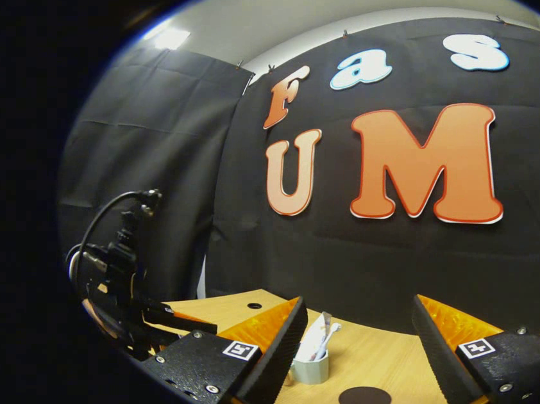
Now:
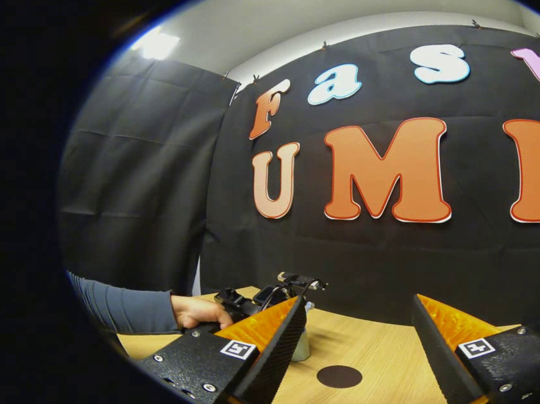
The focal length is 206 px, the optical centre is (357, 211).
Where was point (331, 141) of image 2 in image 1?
[360, 127]
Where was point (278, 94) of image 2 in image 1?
[295, 81]
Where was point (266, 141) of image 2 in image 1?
[282, 130]
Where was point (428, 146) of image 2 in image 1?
[475, 135]
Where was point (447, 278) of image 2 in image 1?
[491, 287]
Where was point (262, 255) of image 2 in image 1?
[274, 257]
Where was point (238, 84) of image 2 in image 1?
[252, 74]
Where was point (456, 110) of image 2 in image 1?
[501, 98]
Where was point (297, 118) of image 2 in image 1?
[318, 104]
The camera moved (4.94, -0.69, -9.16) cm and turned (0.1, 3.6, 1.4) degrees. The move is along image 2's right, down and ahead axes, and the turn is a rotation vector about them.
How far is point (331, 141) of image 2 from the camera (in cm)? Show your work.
Same point in image 1: (360, 127)
Lens distortion: too large to triangulate
Depth by eye ≈ 59.9 cm
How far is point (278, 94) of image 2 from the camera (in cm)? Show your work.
Same point in image 1: (295, 81)
Lens distortion: too large to triangulate
Depth by eye ≈ 77.0 cm
